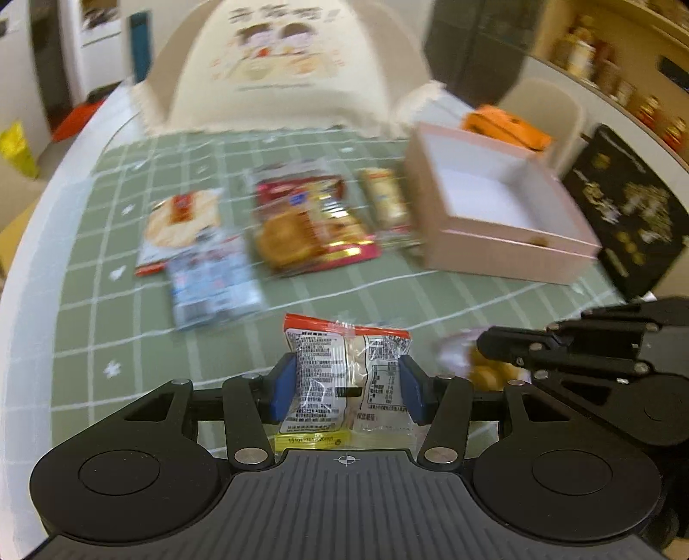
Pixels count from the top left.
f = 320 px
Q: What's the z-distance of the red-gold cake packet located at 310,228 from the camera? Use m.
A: Roughly 0.270 metres from the viewpoint.
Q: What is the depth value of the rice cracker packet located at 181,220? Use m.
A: That's 0.272 metres.
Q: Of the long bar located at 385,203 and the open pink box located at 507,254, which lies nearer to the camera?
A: The open pink box is closest.
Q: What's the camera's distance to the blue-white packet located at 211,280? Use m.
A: Maybe 0.239 metres.
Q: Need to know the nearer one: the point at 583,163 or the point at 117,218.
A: The point at 117,218, I think.
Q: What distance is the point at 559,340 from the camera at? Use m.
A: Close to 0.151 metres.
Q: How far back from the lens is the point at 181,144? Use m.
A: That's 0.391 metres.
